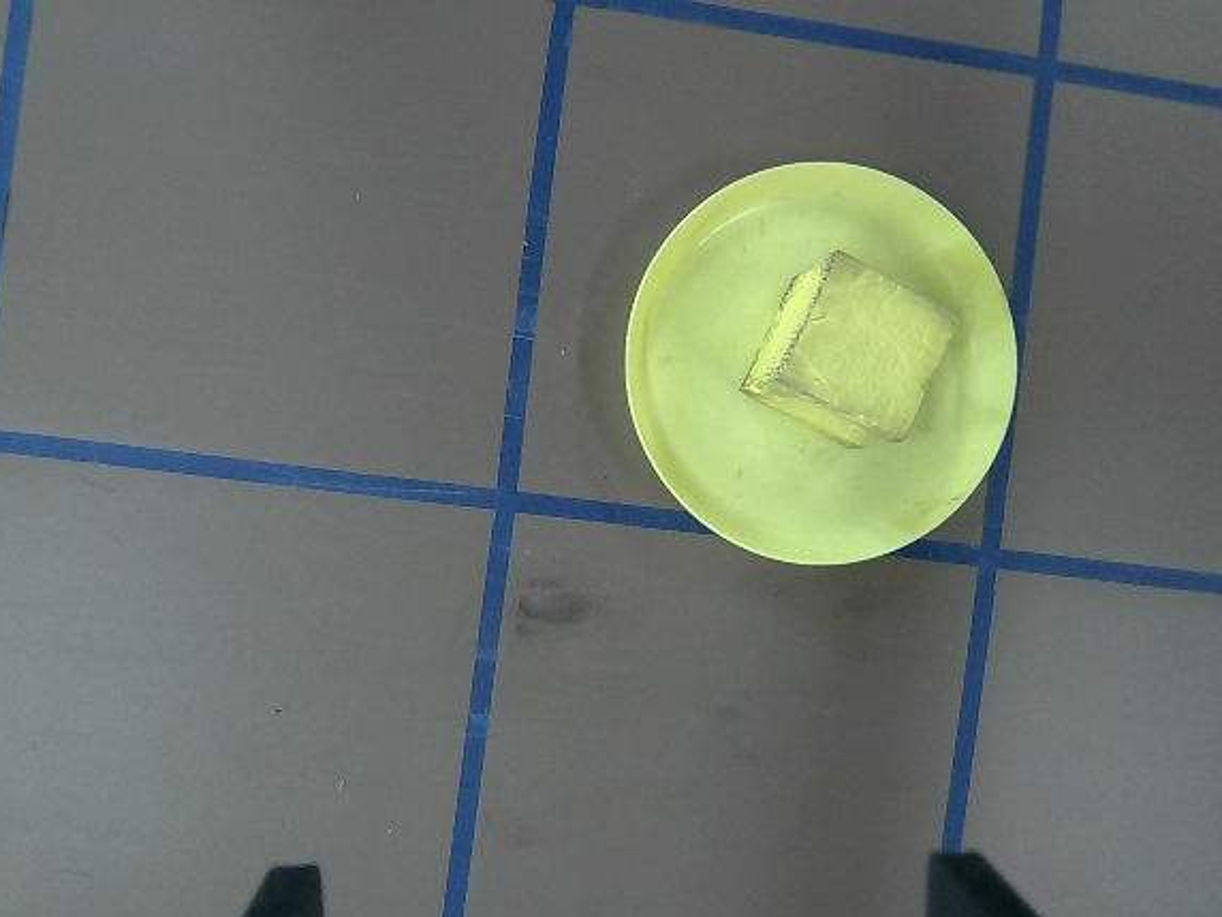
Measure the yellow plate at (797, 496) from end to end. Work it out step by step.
Physical size ≈ 18.4 cm
Edge pixels: (821, 163), (821, 563)
Size in the image = 563 − 163 = 400 px
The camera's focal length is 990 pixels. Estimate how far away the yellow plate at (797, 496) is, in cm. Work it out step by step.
Distance from the camera = focal length × physical size ÷ size in the image = 990 × 18.4 ÷ 400 = 45.5 cm
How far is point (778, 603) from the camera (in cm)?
47.4
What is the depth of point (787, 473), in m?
0.469
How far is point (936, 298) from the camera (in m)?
0.471
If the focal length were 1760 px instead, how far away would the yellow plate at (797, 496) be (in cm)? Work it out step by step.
Distance from the camera = focal length × physical size ÷ size in the image = 1760 × 18.4 ÷ 400 = 81.0 cm
